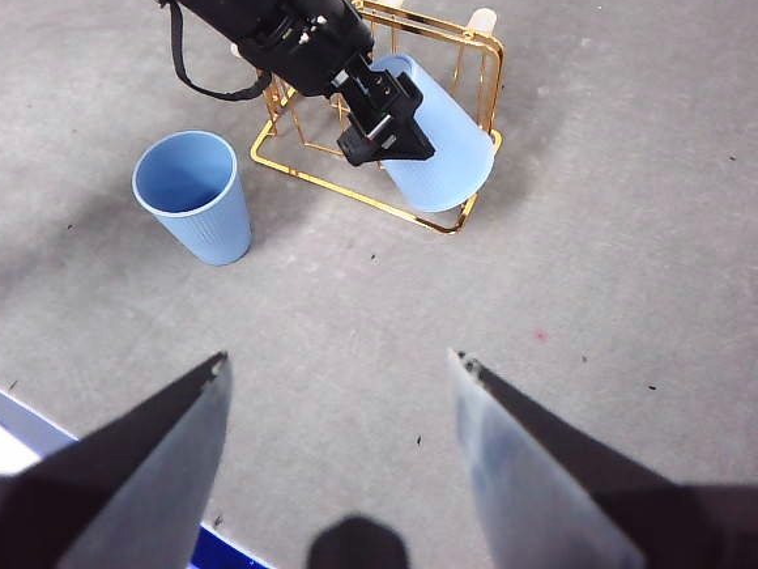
Query: Could a parallel gripper set to 0.2 m close around the ribbed blue cup @ [187, 182]? Reply YES or NO.
Result: YES
Query: The ribbed blue cup @ [187, 182] length? Round it.
Result: 0.11 m
Query: At what distance from the camera does the ribbed blue cup @ [187, 182] appear? Round it.
Result: 0.52 m
